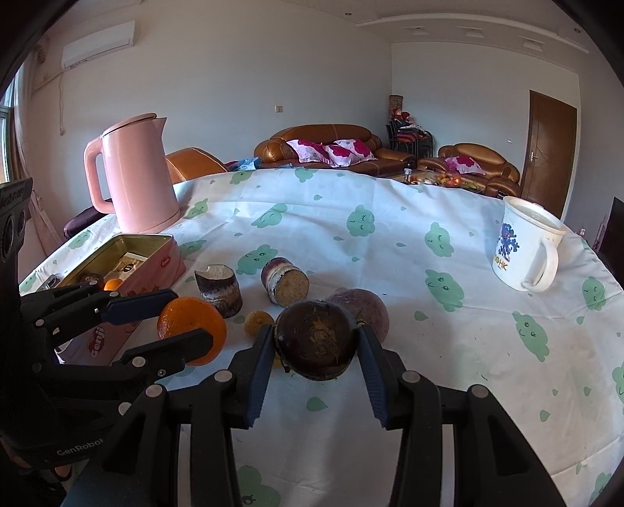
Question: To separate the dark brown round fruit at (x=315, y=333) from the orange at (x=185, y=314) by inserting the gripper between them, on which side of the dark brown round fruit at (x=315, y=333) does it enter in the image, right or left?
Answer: Left

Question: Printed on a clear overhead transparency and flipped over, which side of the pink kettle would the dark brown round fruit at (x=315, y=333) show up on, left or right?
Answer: Left

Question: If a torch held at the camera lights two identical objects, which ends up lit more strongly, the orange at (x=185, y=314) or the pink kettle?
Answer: The orange

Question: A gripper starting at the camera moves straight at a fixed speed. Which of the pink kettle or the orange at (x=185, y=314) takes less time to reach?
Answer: The orange

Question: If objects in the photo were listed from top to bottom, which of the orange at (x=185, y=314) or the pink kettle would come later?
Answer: The orange

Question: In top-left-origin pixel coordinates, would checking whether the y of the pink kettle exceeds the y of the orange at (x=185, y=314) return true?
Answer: No

